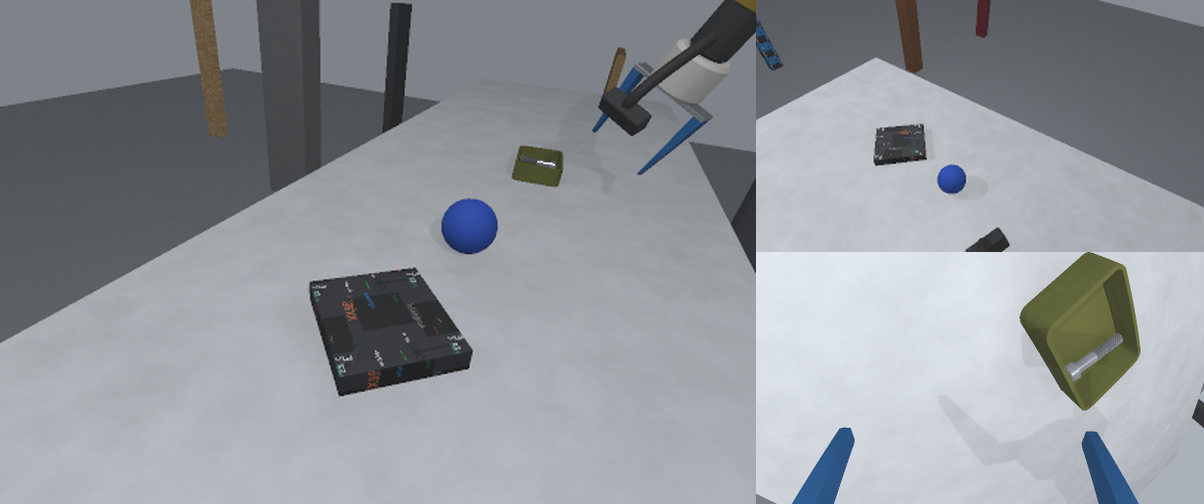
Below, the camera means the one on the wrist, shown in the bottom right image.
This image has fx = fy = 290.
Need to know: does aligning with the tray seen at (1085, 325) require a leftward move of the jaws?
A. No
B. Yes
A.
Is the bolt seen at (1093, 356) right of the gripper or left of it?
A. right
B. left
A.
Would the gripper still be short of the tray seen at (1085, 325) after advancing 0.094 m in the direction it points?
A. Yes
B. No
A.
